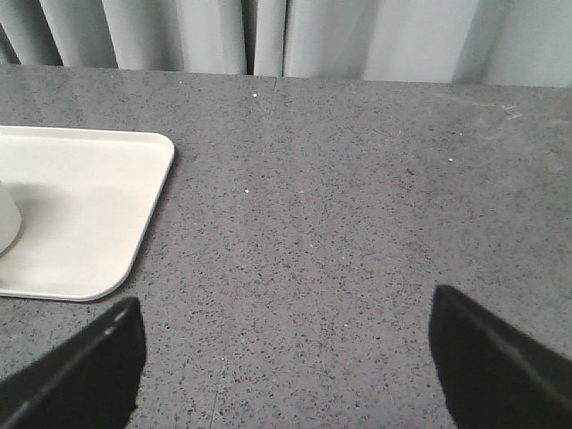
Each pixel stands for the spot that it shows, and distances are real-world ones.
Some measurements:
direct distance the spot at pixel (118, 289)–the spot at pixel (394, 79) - 48.0 centimetres.
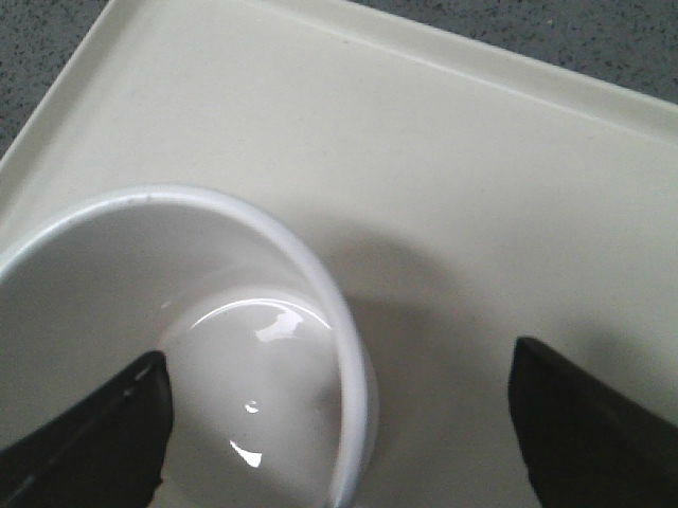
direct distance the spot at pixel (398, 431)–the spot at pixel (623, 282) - 9.2 centimetres.
